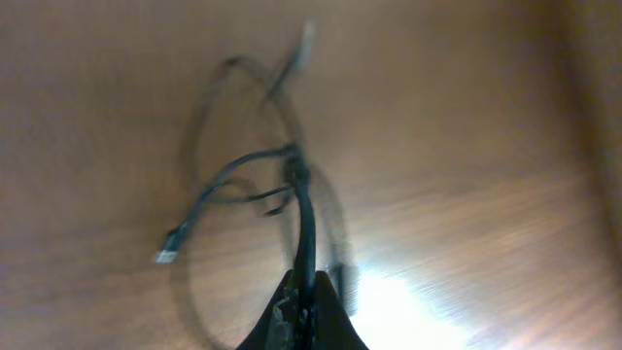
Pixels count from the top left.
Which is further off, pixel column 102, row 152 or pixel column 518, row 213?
pixel column 518, row 213
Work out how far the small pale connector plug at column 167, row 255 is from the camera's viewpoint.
0.258 meters
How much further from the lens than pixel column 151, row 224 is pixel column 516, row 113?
0.226 meters
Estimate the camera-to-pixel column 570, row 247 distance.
0.514 meters
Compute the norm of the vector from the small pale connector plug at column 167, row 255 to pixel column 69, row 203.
0.080 meters
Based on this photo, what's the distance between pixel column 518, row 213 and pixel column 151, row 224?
0.482 meters
